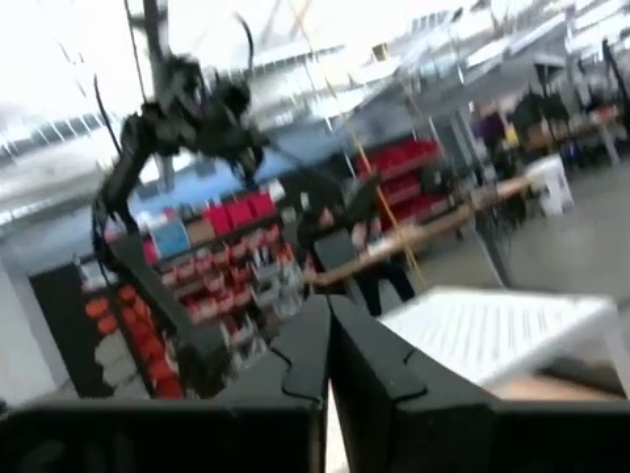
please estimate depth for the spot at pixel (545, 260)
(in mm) Roughly 3606 mm
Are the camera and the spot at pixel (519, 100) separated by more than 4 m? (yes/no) Yes
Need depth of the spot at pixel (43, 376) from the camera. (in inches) Roughly 167.3 in
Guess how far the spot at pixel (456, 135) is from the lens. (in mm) Roughly 5197 mm
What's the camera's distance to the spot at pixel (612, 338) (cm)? Roughly 33.3 cm
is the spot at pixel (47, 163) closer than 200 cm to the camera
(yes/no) No
